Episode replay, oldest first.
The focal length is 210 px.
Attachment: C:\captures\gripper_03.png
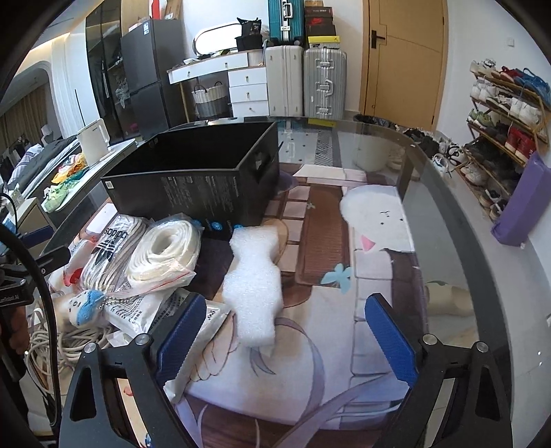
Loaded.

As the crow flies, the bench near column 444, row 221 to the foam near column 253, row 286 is 9.3 inches.
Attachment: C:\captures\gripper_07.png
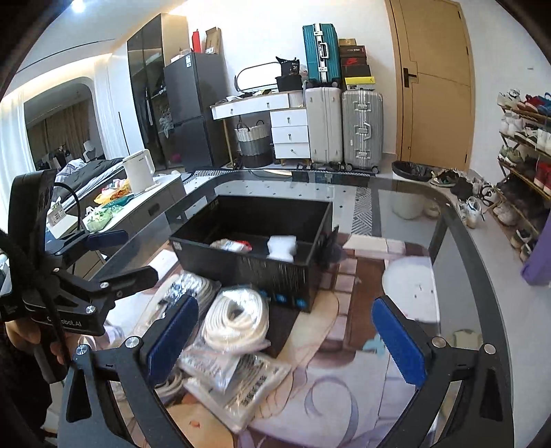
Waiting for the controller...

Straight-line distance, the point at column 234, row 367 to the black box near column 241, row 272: 3.8 inches.
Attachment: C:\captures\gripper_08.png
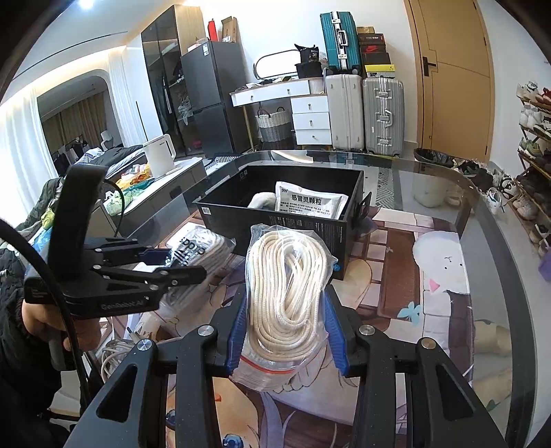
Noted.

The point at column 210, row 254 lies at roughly 8.0 inches from the camera.
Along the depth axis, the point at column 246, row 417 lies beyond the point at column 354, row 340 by 1.8 inches.
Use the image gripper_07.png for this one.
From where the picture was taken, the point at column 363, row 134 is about 59.8 inches away.
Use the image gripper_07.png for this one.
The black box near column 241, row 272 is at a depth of 8.4 inches.
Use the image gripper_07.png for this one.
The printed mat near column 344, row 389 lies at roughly 5.7 inches from the camera.
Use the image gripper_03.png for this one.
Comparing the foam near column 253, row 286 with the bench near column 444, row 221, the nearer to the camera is the foam.
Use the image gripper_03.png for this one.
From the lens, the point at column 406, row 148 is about 14.6 inches away.
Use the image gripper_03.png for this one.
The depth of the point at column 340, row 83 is 51.5 inches.
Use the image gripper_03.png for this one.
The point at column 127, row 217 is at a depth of 7.2 inches.
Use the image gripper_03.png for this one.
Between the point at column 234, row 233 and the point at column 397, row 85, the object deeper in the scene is the point at column 397, row 85.
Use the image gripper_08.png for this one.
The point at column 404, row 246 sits 9.2 inches from the camera.
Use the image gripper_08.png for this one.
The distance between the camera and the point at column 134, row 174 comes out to 40.3 inches.
